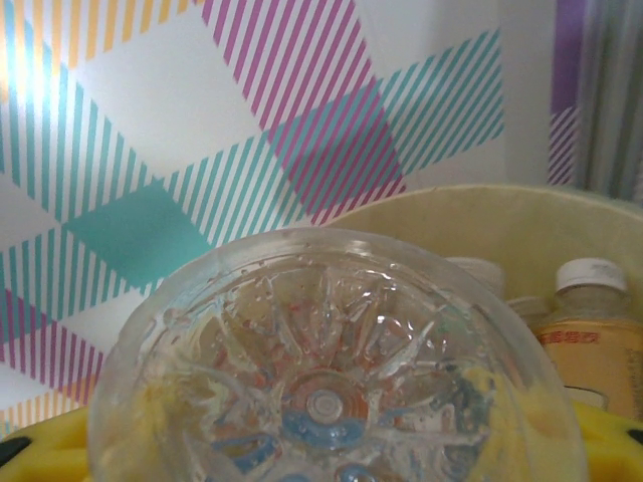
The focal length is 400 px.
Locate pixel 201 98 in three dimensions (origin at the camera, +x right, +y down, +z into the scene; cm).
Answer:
(-7.7, -9.5, 26.1)

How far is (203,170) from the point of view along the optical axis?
0.295 metres

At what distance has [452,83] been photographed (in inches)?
11.18

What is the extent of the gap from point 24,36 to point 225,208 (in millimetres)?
162

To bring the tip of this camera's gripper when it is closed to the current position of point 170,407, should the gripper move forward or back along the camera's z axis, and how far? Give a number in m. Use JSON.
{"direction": "back", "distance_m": 0.021}

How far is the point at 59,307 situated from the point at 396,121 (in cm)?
34.0

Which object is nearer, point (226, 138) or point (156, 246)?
point (226, 138)

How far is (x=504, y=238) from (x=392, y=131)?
0.118 meters

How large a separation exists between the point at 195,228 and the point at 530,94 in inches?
11.26

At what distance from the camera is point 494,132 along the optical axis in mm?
317

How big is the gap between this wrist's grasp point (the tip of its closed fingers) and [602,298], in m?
0.168

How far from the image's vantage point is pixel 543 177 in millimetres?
357

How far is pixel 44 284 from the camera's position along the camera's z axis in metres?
0.340

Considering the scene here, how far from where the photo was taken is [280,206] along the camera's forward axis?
32.9 cm

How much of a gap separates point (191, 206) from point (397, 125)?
17.2 cm

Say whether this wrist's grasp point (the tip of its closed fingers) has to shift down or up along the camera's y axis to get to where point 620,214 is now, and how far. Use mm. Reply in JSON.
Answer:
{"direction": "up", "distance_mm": 48}

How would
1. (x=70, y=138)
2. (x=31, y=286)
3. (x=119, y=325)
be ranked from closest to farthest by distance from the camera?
1. (x=70, y=138)
2. (x=31, y=286)
3. (x=119, y=325)

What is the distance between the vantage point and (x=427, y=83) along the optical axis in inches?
11.05

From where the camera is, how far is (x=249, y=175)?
0.999 feet

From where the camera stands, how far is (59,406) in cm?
46.3

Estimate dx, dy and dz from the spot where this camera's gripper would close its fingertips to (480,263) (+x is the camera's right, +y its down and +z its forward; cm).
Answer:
(8.9, -2.3, 12.4)

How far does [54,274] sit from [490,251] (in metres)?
0.346

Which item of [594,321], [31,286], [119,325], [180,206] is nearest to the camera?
[594,321]

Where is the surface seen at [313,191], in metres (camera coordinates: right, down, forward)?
(-0.002, -0.042, 0.325)

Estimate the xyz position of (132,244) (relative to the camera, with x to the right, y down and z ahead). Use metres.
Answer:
(-0.154, 0.002, 0.328)

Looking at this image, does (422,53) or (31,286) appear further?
(31,286)

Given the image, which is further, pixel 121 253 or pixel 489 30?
pixel 121 253
